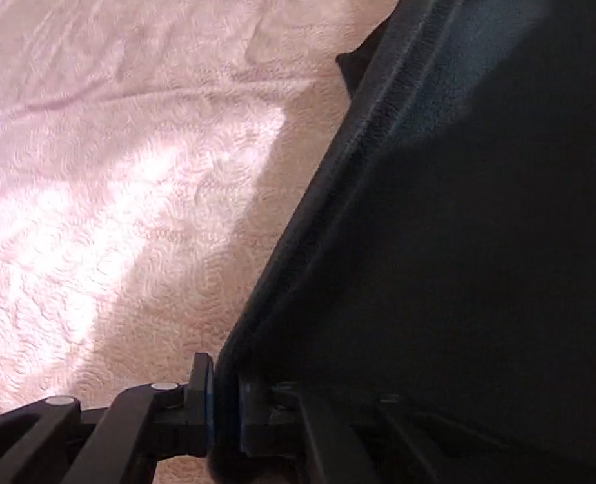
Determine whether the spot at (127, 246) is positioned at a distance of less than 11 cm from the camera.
No
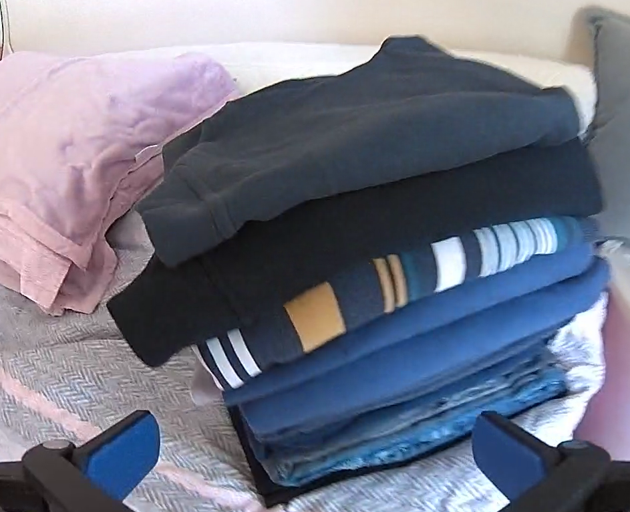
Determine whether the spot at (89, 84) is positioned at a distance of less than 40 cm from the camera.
No
